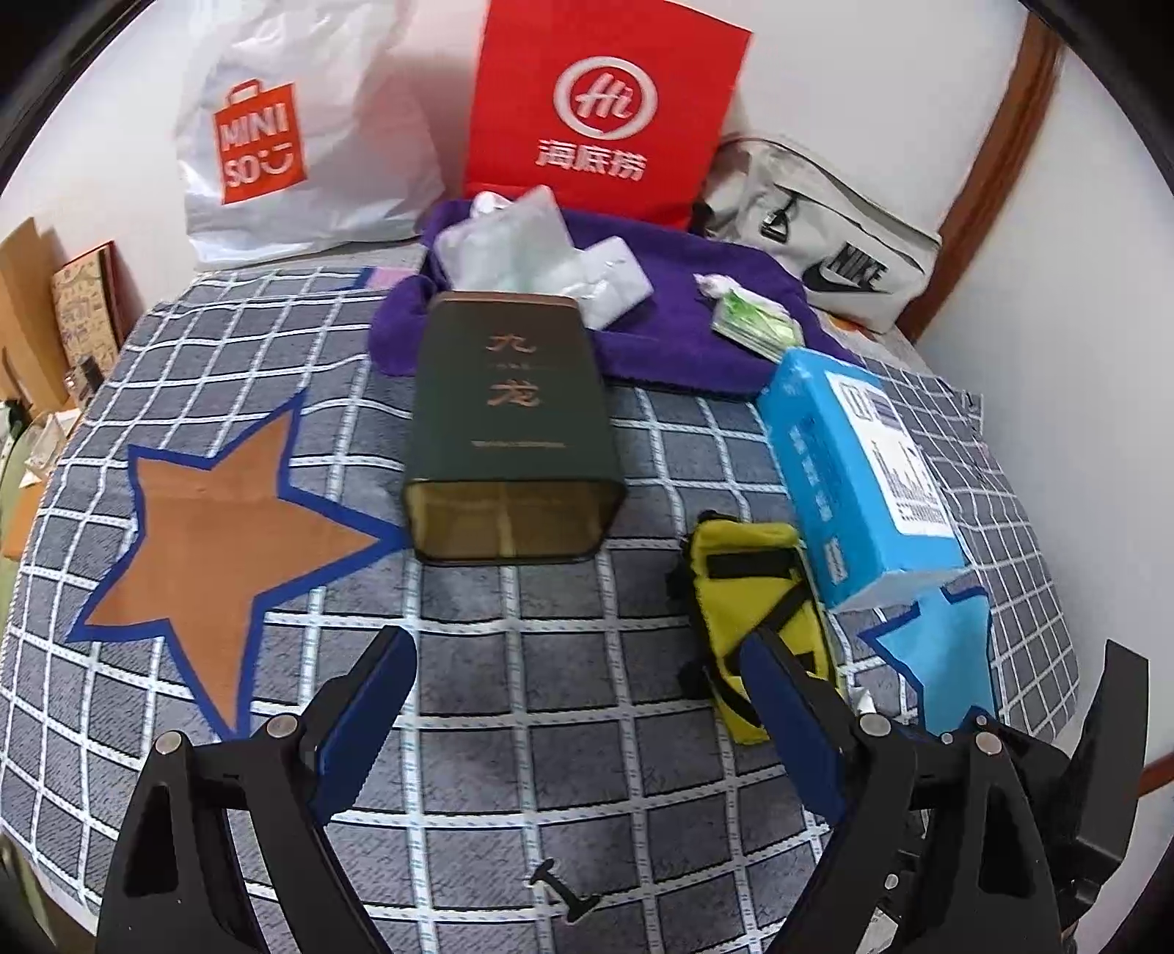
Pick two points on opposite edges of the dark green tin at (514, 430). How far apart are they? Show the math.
Real size ~ 7.5 cm
Edges: (410, 427), (616, 433)
Size in the image = sqrt((616 - 410)**2 + (433 - 427)**2) = 206 px
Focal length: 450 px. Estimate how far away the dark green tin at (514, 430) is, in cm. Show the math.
Depth = focal length * real size / size in the image = 450 * 7.5 / 206 = 16.4 cm
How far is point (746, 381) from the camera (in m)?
0.274
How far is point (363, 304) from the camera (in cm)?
27.2
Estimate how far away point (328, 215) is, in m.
0.264
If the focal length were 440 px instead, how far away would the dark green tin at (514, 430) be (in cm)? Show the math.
Depth = focal length * real size / size in the image = 440 * 7.5 / 206 = 16.0 cm
